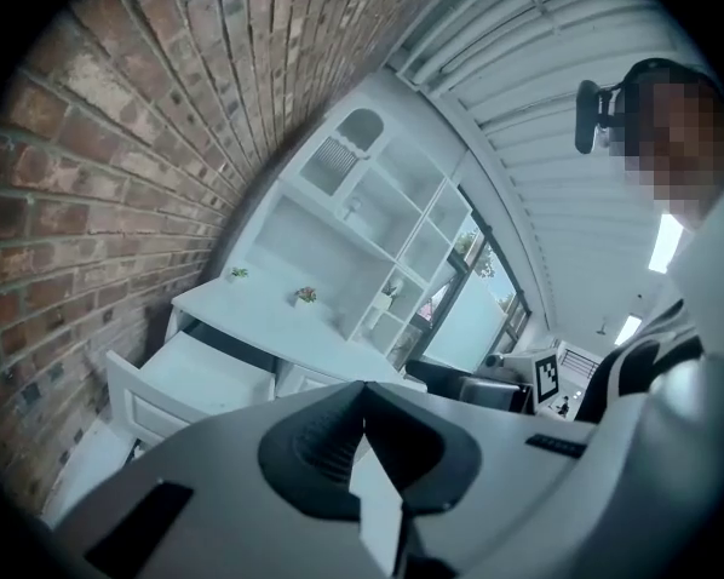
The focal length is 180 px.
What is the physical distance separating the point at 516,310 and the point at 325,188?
3971 millimetres

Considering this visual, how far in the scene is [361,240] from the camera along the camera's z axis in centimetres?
94.4

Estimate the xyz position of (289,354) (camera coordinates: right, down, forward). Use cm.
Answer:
(-22.3, 20.0, 52.6)

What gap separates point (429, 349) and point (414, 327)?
383mm

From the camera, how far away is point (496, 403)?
0.459 feet

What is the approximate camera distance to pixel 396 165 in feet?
3.552

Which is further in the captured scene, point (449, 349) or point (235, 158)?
point (449, 349)

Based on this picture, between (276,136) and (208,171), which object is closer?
(208,171)

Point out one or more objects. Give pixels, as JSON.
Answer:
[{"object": "drawer", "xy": [194, 376]}]

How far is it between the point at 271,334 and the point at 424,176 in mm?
1248

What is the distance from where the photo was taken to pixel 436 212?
1.283m

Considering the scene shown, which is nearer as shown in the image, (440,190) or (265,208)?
(265,208)

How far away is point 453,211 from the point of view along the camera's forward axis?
1182mm

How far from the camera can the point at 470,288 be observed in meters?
2.157

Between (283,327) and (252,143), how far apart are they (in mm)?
716

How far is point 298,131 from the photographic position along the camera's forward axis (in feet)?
2.614

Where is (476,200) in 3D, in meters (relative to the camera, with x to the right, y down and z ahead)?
(1.333, -1.048, 1.826)

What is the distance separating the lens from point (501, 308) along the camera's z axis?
8.748 feet
